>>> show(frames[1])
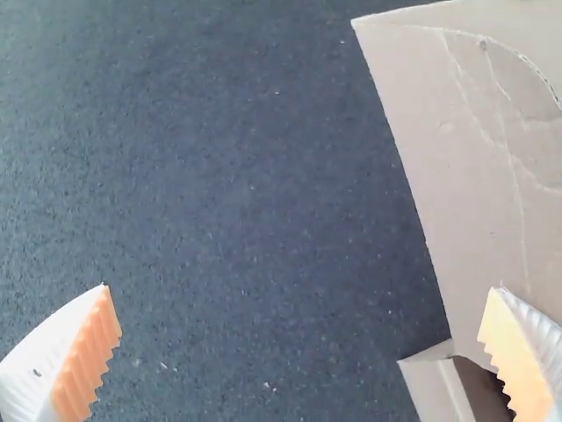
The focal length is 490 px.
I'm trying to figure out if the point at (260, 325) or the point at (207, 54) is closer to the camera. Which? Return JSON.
{"result": "point at (260, 325)"}
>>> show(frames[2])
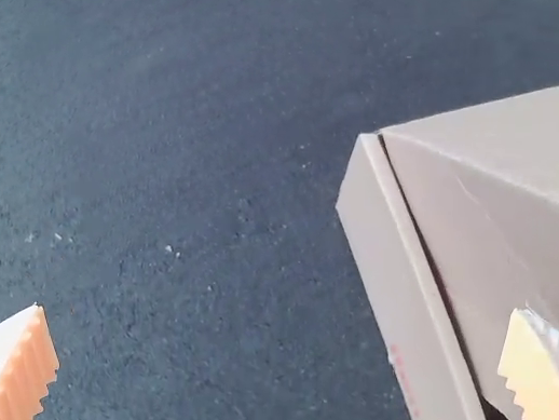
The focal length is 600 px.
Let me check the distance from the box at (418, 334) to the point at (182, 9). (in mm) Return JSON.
{"result_mm": 229}
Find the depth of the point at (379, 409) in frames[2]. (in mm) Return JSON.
{"result_mm": 263}
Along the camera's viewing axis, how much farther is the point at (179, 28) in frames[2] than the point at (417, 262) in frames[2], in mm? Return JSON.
{"result_mm": 129}
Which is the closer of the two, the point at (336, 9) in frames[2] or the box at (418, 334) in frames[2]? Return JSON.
{"result": "box at (418, 334) in frames[2]"}
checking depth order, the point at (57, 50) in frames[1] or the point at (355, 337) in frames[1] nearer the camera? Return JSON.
{"result": "point at (355, 337) in frames[1]"}
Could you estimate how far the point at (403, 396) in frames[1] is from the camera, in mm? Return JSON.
{"result_mm": 248}
